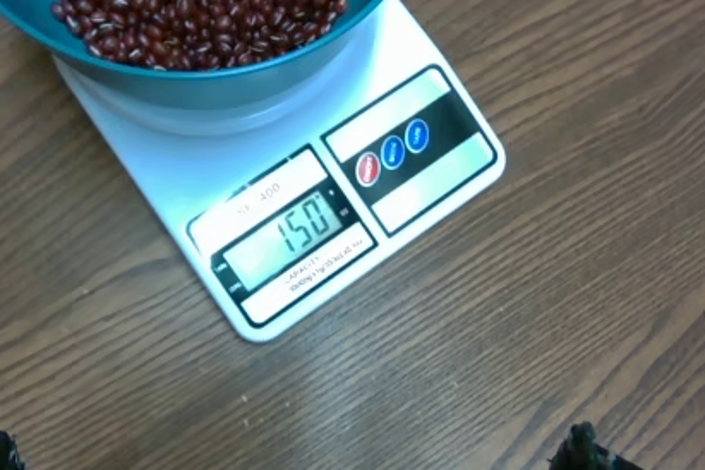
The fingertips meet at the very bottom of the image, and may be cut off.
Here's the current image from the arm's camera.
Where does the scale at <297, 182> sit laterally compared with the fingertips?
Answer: Right 2 mm.
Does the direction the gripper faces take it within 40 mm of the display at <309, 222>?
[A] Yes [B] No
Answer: [A]
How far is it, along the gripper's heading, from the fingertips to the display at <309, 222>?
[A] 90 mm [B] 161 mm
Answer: [B]
